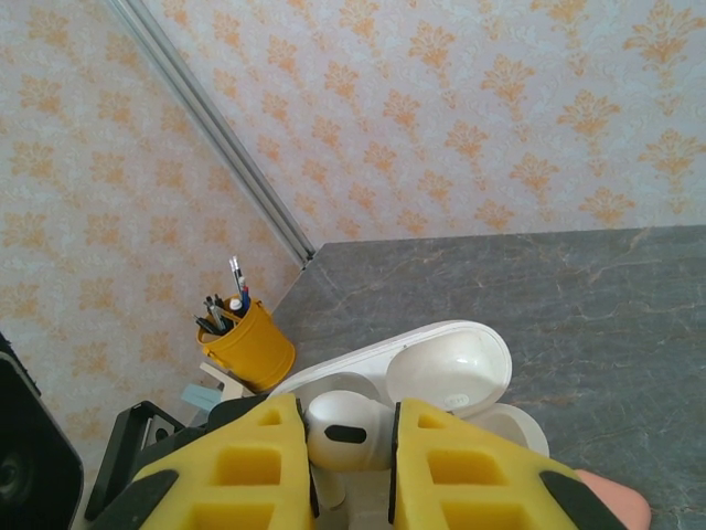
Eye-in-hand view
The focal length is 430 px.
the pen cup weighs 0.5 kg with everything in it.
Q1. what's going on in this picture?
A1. a gripper with yellow fingers is holding a white earbud over an open white case on a grey marbled surface, with a yellow cup of pens and patterned wallpaper behind.

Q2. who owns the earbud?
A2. can't tell who owns it from the photo.

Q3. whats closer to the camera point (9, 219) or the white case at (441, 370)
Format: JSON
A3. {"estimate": "white case at (441, 370)"}

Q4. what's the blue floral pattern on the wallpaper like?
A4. the pattern is orange, not blue.

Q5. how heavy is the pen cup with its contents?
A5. 0.5 kg

